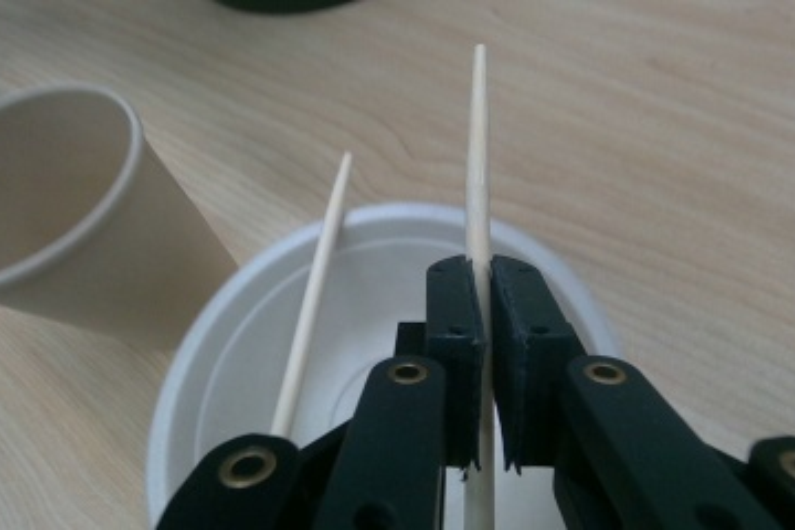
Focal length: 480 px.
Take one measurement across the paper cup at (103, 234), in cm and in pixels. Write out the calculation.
Real span ≈ 7.9 cm
Edge pixels: (103, 91), (103, 332)
Span in the image = 332 - 91 = 241 px
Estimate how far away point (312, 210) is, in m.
0.22
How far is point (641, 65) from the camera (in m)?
0.24
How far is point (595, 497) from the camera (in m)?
0.07
